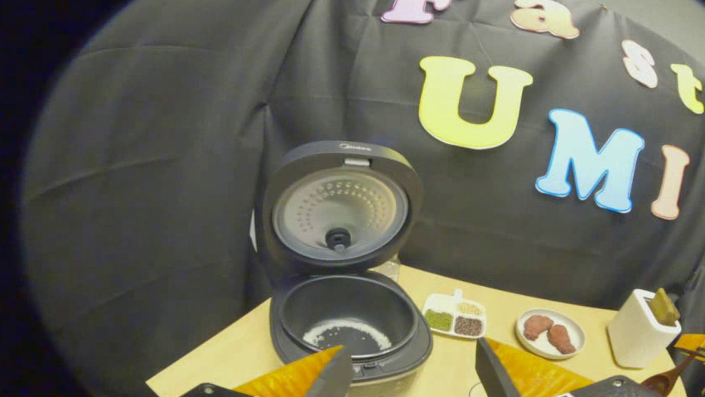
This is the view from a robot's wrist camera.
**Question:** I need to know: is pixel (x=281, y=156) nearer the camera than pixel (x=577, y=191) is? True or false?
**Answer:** false

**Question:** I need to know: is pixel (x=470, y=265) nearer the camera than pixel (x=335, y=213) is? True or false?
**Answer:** false

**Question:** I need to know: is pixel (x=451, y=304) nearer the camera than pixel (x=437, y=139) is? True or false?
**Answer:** true

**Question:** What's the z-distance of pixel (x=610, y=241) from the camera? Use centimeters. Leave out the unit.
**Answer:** 55.5

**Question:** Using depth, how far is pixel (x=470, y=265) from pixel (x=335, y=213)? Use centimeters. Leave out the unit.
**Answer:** 60.4

